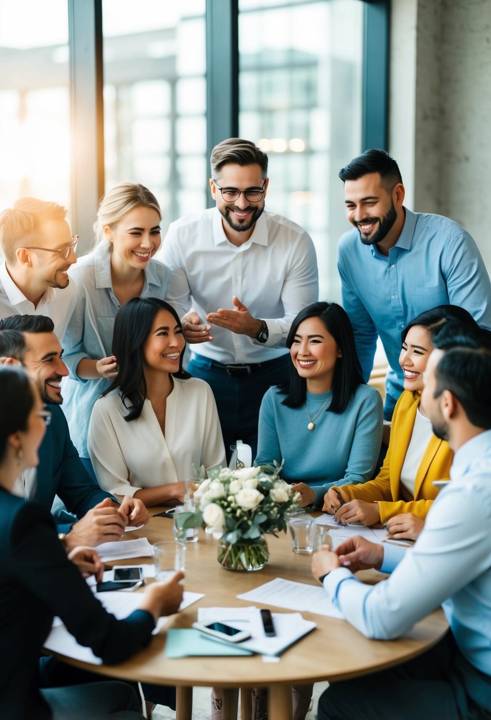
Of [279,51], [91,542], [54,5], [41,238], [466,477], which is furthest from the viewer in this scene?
[279,51]

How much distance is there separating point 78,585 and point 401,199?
2.37 m

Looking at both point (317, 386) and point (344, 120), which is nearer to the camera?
point (317, 386)

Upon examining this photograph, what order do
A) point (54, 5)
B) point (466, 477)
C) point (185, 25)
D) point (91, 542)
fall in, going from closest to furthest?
point (466, 477)
point (91, 542)
point (54, 5)
point (185, 25)

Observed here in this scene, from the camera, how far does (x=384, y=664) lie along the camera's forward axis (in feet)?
5.20

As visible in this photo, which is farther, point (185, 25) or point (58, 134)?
point (185, 25)

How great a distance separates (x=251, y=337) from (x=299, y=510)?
1.06m

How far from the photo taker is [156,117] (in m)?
4.29

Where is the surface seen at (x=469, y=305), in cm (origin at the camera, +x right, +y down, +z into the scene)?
(91, -22, 324)

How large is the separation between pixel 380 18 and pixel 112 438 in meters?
4.10

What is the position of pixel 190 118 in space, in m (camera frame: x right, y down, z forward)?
(-0.31, -1.36, 4.47)

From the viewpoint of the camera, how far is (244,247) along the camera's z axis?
3516 millimetres

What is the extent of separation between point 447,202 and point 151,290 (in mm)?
3159

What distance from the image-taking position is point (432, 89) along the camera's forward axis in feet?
18.6

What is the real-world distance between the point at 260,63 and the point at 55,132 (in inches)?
72.5

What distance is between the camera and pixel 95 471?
275 cm

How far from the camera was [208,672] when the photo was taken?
5.00 ft

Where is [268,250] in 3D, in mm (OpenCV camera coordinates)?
(100, -487, 3543)

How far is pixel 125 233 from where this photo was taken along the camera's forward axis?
3.06m

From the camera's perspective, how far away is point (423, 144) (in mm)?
5621

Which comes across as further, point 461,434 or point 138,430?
point 138,430

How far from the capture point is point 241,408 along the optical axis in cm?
354

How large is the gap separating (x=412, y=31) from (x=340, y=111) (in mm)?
715
